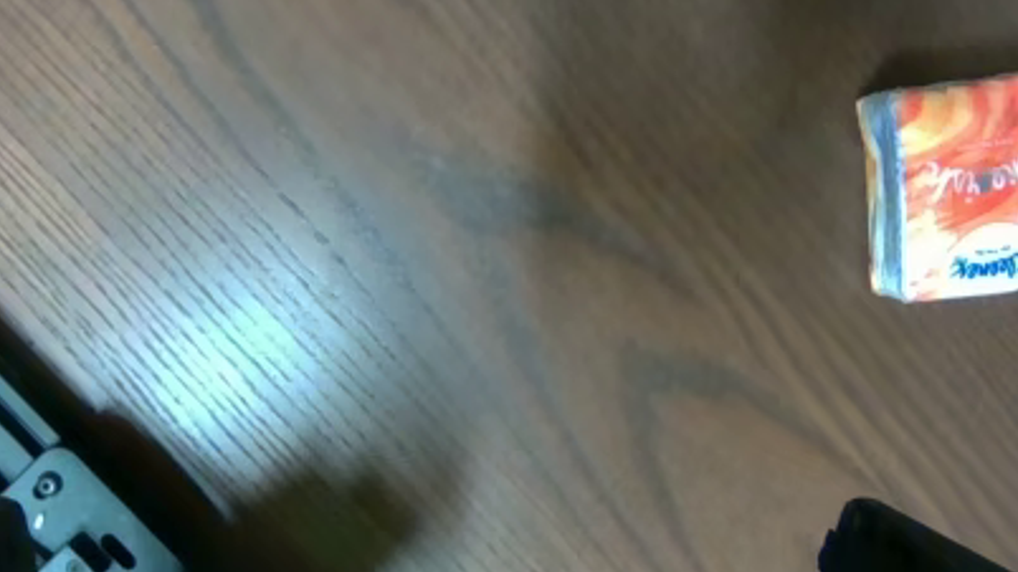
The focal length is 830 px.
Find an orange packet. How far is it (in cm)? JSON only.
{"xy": [953, 135], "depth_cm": 26.9}
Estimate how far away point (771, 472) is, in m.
0.313
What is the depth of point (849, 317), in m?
0.308
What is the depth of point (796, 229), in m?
0.306
